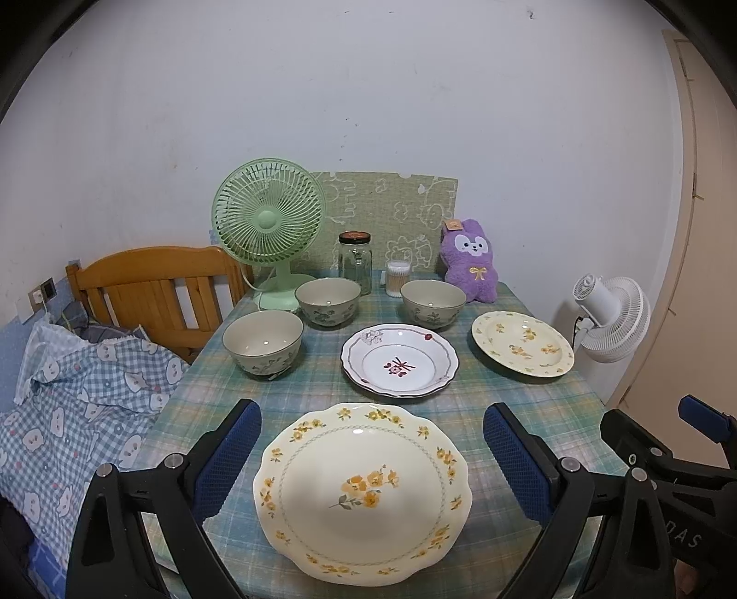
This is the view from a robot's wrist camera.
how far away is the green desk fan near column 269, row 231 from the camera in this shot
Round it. 48 centimetres.
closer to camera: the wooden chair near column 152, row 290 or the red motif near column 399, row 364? The red motif.
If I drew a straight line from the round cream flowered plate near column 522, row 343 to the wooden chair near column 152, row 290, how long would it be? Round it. 109 centimetres.
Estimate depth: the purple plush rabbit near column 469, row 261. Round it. 64 centimetres.
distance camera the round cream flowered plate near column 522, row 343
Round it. 51 centimetres.
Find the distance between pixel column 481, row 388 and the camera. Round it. 41 centimetres.
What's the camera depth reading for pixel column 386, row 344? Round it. 49 centimetres.
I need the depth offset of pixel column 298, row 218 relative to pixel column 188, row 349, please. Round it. -40 centimetres.
